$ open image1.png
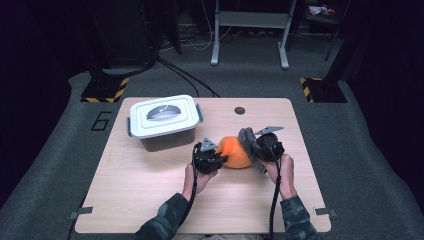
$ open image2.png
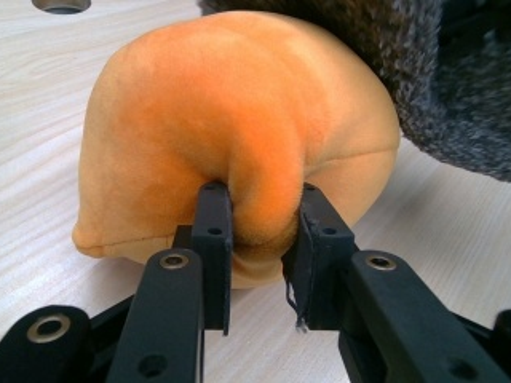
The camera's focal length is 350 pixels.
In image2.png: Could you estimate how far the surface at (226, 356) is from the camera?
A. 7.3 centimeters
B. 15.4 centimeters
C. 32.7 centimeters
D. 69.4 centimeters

B

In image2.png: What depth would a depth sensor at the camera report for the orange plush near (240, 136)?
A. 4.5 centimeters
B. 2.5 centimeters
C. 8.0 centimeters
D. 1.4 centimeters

C

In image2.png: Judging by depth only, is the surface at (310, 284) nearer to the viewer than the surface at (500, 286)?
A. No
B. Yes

B

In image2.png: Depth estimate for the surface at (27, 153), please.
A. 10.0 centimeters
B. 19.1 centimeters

B

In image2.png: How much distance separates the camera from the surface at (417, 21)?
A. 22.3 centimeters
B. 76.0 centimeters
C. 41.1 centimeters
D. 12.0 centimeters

D

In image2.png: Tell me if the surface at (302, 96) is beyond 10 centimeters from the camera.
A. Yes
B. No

B

